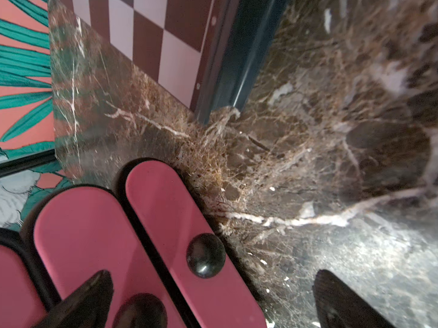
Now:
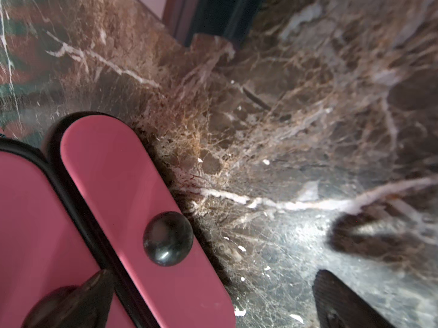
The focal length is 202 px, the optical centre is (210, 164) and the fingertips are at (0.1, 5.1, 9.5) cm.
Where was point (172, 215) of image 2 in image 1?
[207, 236]
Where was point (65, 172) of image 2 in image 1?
[129, 205]
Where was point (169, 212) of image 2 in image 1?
[204, 234]
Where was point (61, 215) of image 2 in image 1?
[133, 236]
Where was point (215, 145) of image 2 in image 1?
[233, 177]
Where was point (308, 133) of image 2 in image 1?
[298, 166]
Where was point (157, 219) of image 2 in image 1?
[196, 239]
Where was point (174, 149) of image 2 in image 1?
[203, 182]
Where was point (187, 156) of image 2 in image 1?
[213, 187]
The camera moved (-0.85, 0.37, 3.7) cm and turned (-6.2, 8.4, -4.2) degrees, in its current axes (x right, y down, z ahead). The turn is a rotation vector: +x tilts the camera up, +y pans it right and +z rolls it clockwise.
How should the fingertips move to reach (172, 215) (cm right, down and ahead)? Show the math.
Same point in image 1: (207, 236)
Lens distortion: small
Without the rotation = (207, 236) rotated by (6.2, -8.4, 4.2) degrees = (173, 212)
Shift in y = 212 − 215 = -3 px, too small to triangulate
Estimated depth ≈ 12.5 cm
Right of the camera ≈ -2.3 cm
Down from the camera ≈ 2.9 cm
Offset = (right, down, depth) − fingertips = (-2.3, 2.9, 12.5) − (0.1, 5.1, 9.5) = (-2.4, -2.2, 3.0) cm
Between the fingers? no
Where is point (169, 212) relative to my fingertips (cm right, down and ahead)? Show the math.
Same point in image 1: (204, 234)
Lens distortion: small
Without the rotation = (204, 234) rotated by (6.2, -8.4, 4.2) degrees = (170, 210)
Shift in y = 210 − 212 = -2 px, too small to triangulate
Estimated depth ≈ 12.7 cm
Right of the camera ≈ -2.6 cm
Down from the camera ≈ 2.8 cm
Offset = (right, down, depth) − fingertips = (-2.6, 2.8, 12.7) − (0.1, 5.1, 9.5) = (-2.7, -2.3, 3.2) cm
Between the fingers? no
